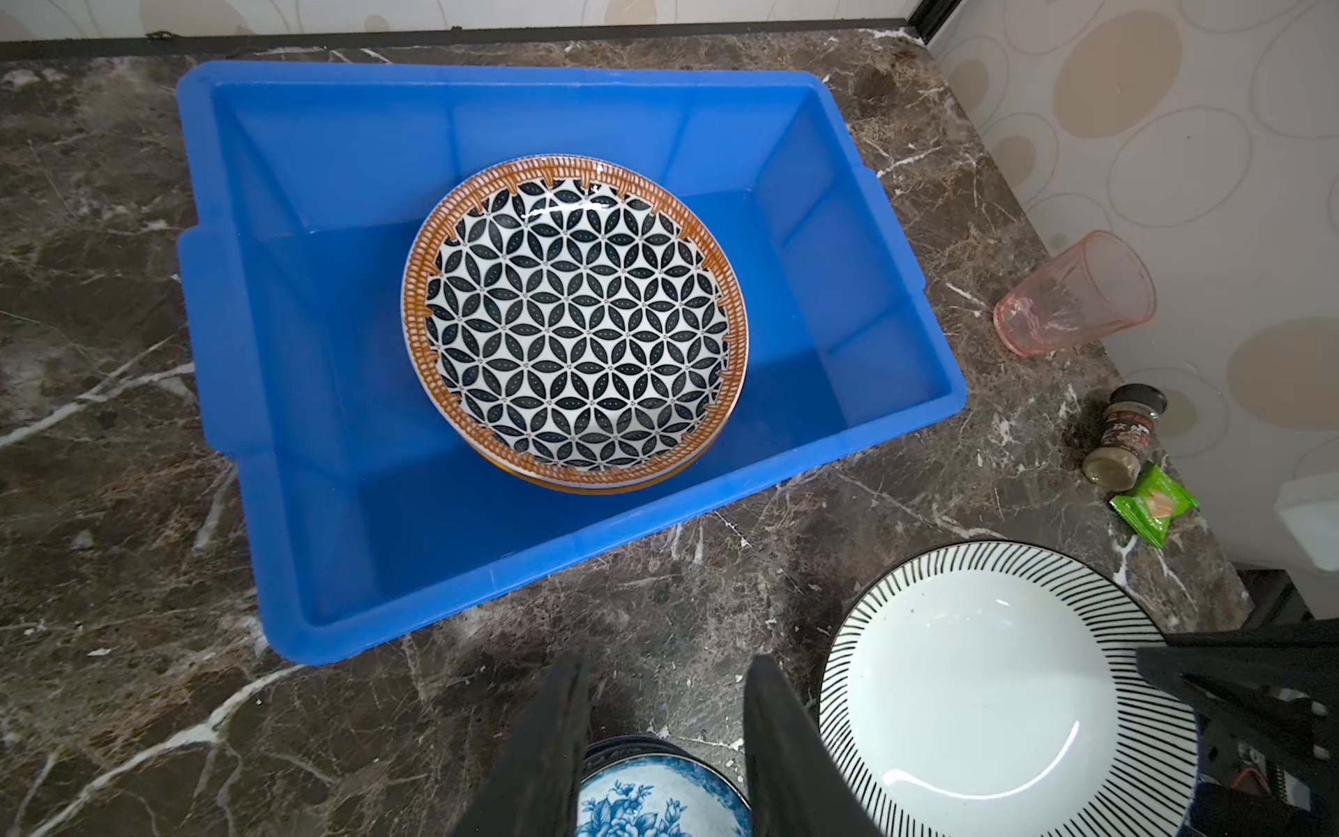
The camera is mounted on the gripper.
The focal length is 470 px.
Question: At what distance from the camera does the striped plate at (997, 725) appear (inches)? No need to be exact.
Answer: Its depth is about 11 in.

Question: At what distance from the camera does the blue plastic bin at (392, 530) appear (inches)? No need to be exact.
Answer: Its depth is about 10 in.

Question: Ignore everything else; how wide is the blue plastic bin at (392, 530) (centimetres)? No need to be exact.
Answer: Probably around 24 cm.

